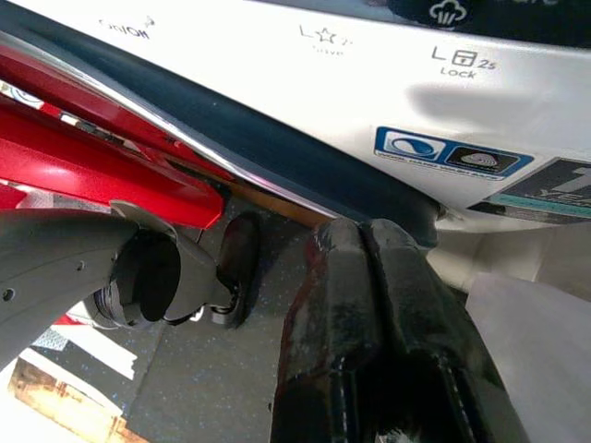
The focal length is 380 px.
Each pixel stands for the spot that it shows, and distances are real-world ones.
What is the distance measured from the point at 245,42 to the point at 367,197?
0.091 m

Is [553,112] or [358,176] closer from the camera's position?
[553,112]

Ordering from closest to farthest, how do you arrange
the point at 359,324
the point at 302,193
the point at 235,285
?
the point at 359,324 < the point at 302,193 < the point at 235,285

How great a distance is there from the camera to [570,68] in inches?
3.13

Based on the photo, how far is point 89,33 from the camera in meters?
0.134

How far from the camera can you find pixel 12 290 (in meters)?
0.202

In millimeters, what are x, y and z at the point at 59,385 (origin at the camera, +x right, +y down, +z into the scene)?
(-498, 357, 783)

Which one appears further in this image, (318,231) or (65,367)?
(65,367)

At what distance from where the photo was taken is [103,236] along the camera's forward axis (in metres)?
0.273

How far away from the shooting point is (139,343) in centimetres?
72.5

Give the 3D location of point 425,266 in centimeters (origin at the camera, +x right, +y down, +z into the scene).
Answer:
(2.5, 1.0, 7.3)

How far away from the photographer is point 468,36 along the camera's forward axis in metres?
0.080

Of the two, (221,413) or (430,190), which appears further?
(221,413)

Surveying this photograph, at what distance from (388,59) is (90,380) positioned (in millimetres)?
888

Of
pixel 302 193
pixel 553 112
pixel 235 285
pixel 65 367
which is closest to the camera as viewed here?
pixel 553 112

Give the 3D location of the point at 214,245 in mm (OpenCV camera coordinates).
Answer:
(-152, 54, 701)

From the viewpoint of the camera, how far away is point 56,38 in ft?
0.466

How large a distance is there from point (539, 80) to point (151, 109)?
0.130m

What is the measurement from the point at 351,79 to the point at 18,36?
0.429ft

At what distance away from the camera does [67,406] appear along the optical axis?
778 mm

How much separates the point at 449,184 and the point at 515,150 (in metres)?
0.050

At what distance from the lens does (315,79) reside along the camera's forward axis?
0.377 ft

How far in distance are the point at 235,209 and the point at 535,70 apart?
0.638m
